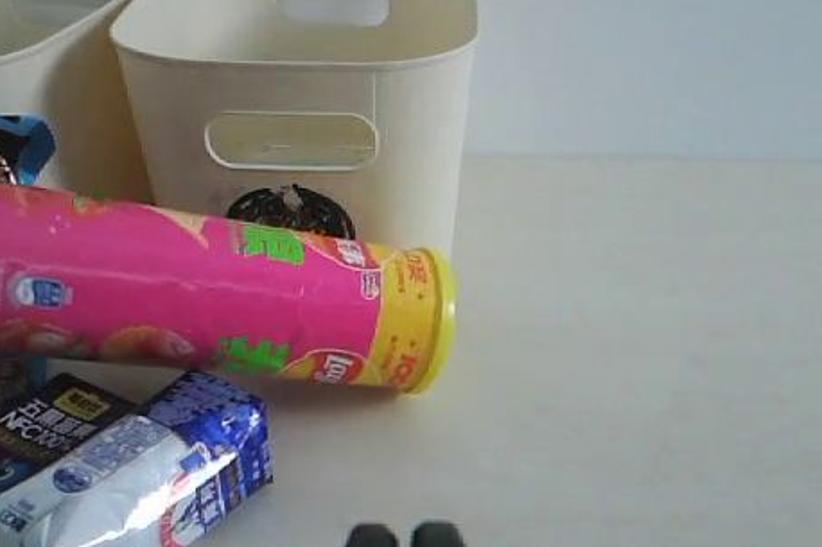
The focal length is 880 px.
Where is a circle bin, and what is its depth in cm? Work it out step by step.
Pixel: (298, 85)
Endpoints: (124, 70), (466, 105)
Apparent size = √((466 − 124)² + (105 − 70)²) = 344 px
True size ≈ 15.9 cm
Distance from the camera = focal length × true size ÷ apparent size = 880 × 15.9 ÷ 344 = 40.7 cm
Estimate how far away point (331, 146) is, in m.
0.433
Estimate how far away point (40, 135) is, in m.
0.389
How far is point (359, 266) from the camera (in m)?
0.365
